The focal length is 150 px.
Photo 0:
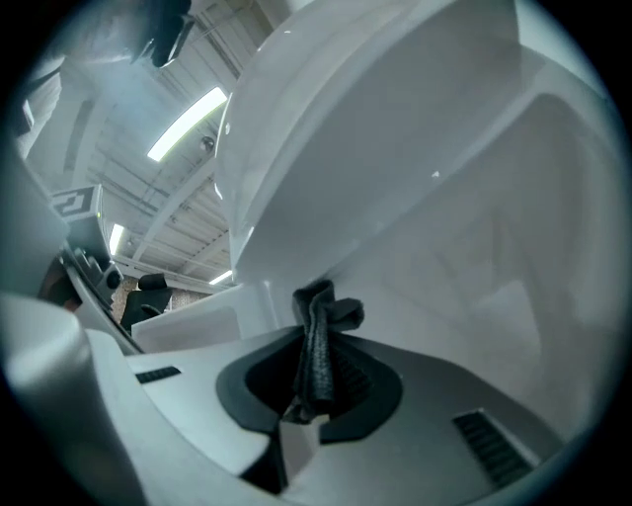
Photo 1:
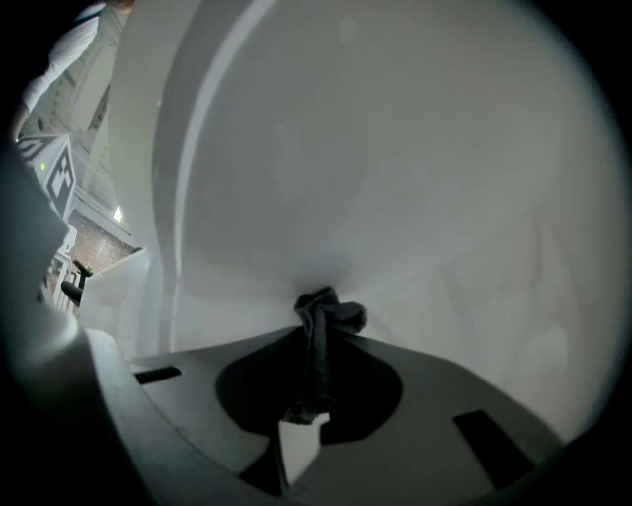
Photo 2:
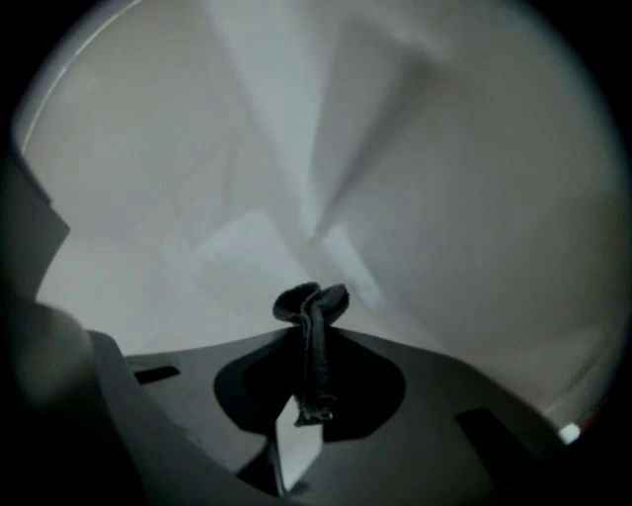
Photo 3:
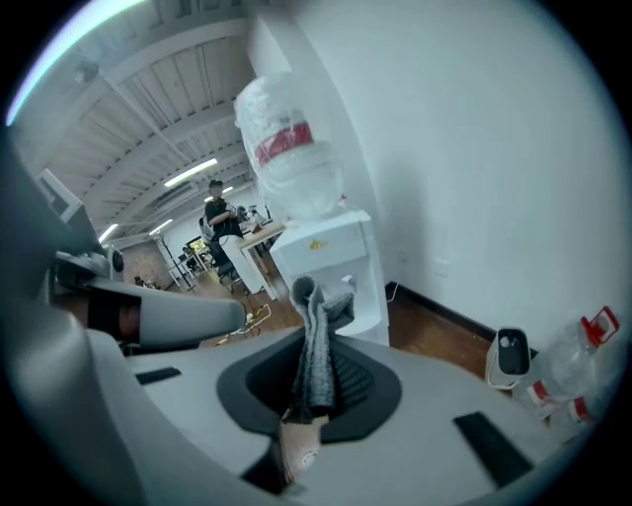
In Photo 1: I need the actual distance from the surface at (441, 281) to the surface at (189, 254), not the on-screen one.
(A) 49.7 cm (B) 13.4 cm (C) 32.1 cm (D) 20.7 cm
(D) 20.7 cm
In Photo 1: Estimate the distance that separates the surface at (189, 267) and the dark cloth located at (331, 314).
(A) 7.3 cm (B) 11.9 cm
(B) 11.9 cm
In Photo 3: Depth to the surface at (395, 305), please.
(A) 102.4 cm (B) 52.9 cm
(A) 102.4 cm
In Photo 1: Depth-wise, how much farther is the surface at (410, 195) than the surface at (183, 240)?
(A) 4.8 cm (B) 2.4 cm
(B) 2.4 cm
